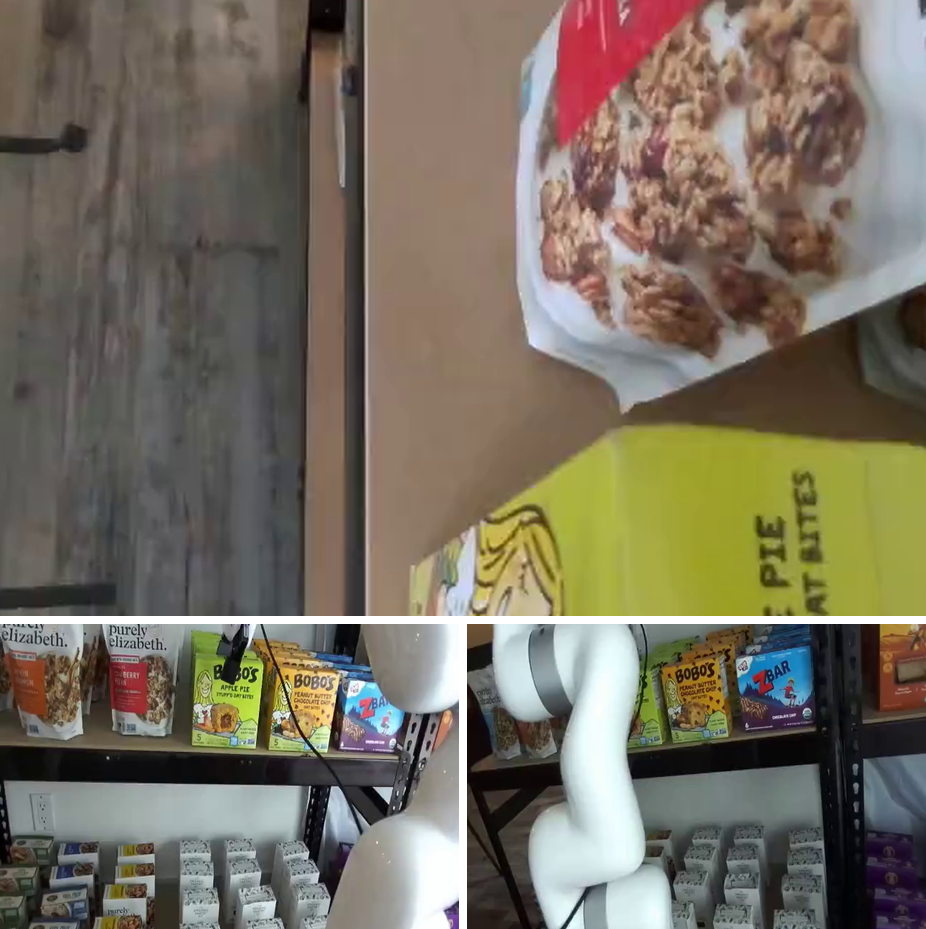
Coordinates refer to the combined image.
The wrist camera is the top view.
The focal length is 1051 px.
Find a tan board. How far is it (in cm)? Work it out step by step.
Position in the image: (452, 335)
Endpoints: (369, 404), (900, 402)
Size in the image = sqrt((900 - 369)^2 + (404 - 402)^2) = 531 px
Actual size: about 15.8 cm
Distance = focal length * actual size / size in the image = 1051 * 15.8 / 531 = 31.3 cm
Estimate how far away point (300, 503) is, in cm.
101.5
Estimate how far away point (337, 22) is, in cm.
104.0
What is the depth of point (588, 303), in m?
0.275
